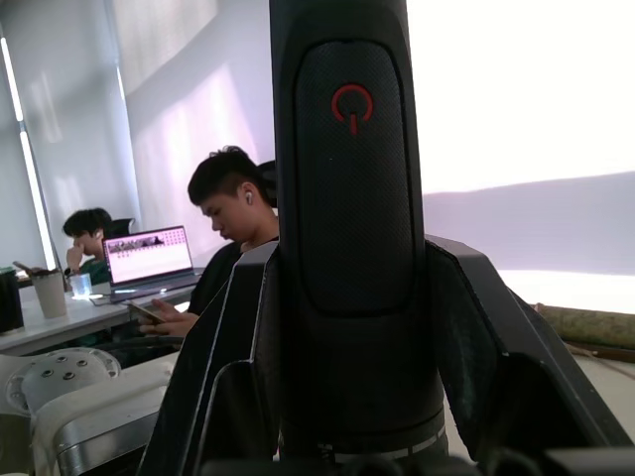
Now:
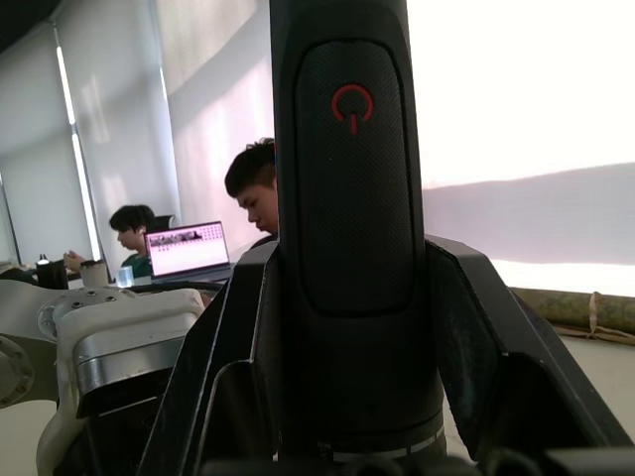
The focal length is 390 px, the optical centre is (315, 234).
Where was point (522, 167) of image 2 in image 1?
[476, 180]
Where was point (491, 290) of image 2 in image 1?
on the gripper
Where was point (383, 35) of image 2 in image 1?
on the gripper
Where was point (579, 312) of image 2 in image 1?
hidden
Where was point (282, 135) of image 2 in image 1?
on the gripper
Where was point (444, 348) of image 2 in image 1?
on the gripper
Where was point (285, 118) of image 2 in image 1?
on the gripper
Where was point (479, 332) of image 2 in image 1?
on the gripper
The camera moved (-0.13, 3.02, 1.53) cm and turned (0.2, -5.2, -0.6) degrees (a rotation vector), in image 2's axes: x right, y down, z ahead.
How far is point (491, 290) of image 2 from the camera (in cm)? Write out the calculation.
Match in image 1: it moves with the camera, so can't triangulate
Depth by eye ≈ 6.4 cm
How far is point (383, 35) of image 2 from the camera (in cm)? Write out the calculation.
Match in image 1: it moves with the camera, so can't triangulate
Depth by eye ≈ 7.6 cm
